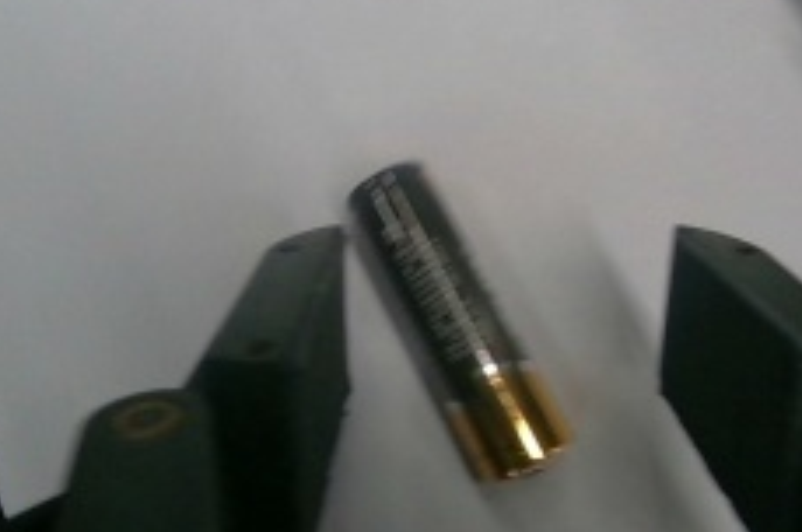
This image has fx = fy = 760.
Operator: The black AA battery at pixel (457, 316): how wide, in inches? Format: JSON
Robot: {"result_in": 0.5}
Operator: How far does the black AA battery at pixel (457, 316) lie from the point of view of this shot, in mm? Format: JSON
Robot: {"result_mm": 111}
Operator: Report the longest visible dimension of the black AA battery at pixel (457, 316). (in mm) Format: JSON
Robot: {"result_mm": 50}
